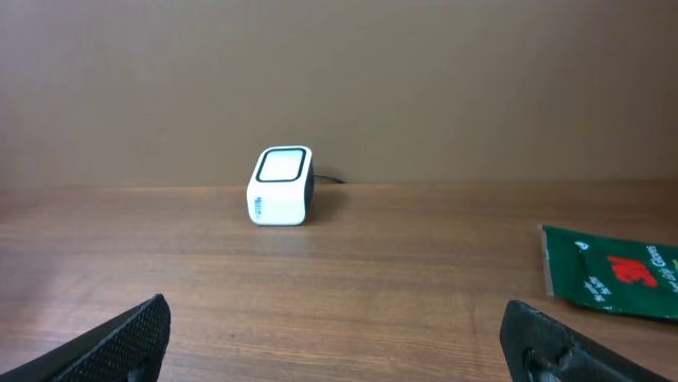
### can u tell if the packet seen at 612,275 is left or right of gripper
Right

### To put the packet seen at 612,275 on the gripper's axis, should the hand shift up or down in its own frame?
Down

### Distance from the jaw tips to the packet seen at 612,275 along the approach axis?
8.2 in

